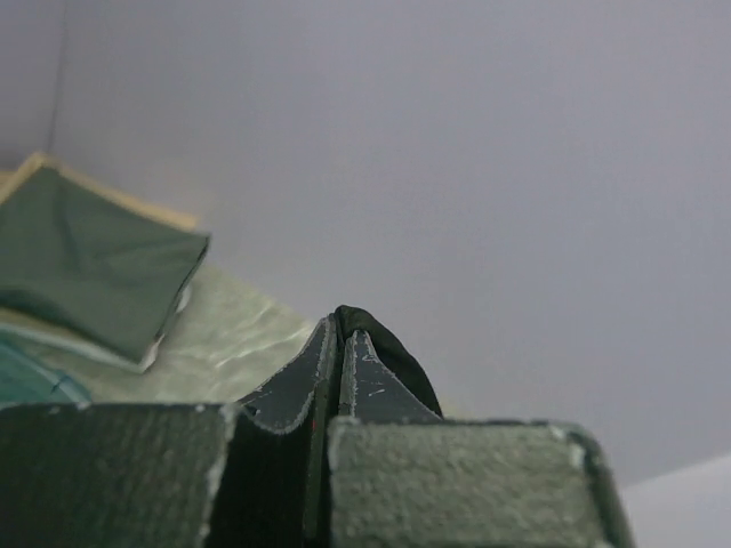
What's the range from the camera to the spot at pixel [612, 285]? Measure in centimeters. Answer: It's roughly 60.7 centimeters from the lens.
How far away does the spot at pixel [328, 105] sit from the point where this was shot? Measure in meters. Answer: Estimated at 0.536 meters.
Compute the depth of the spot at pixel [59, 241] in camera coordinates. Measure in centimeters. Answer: 51.5 centimeters, roughly.
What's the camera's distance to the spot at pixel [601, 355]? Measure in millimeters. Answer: The camera is 688 millimeters from the spot at pixel [601, 355].
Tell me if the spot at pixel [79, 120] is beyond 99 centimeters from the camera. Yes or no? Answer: No
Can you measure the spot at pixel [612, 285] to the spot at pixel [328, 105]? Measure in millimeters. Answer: They're about 447 millimeters apart.
